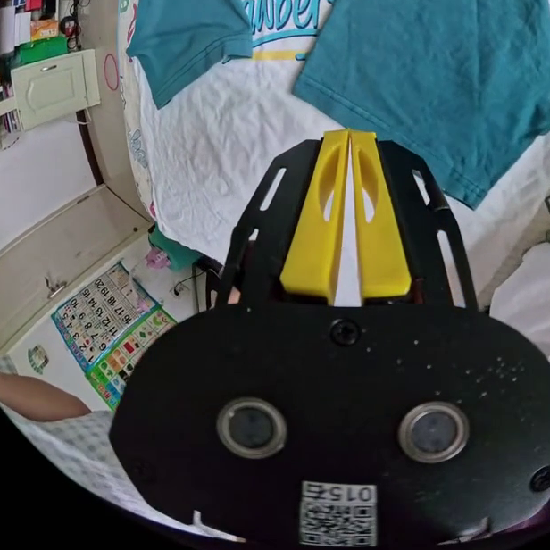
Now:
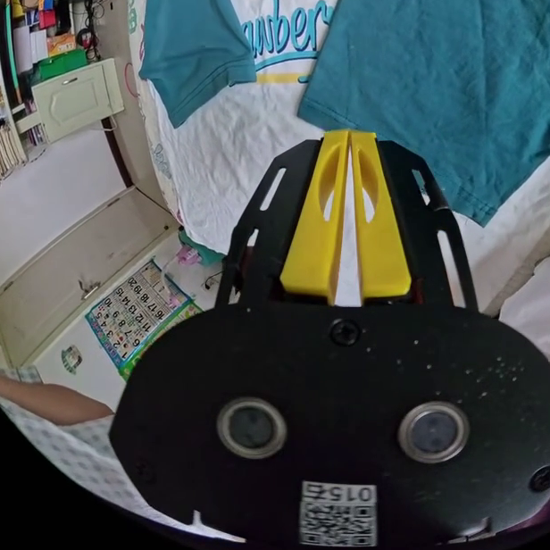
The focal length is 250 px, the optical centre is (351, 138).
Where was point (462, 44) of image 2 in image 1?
[458, 27]
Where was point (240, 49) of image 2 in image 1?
[239, 24]
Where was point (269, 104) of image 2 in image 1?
[262, 82]
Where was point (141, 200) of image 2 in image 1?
[111, 199]
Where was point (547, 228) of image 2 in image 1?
[534, 215]
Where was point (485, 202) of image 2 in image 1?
[476, 184]
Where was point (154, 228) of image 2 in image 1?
[122, 229]
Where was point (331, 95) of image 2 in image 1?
[329, 73]
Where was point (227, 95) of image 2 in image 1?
[218, 72]
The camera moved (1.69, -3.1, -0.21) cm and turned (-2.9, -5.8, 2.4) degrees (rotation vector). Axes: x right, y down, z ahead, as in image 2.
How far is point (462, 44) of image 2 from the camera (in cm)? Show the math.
Match in image 1: (458, 27)
Lens distortion: too large to triangulate
Estimated depth ≈ 16.2 cm
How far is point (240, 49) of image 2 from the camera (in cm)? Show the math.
Match in image 1: (239, 24)
Lens distortion: too large to triangulate
Estimated depth ≈ 22.7 cm
